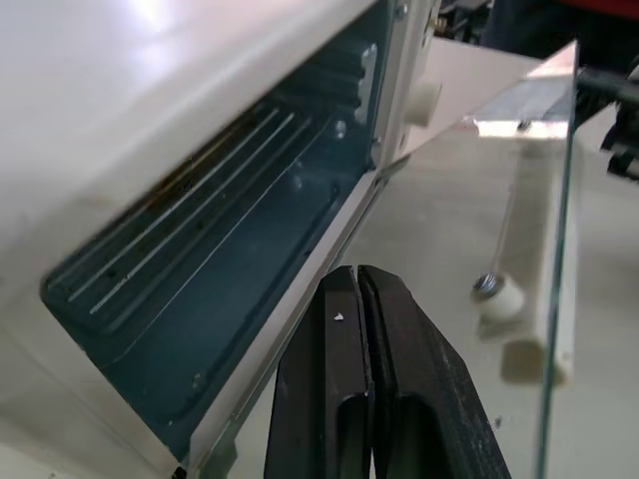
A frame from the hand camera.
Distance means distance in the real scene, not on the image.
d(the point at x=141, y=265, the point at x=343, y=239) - 13.4cm
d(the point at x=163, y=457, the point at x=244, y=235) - 16.0cm
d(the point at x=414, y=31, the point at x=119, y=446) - 25.8cm
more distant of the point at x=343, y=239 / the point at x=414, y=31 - The point at x=343, y=239
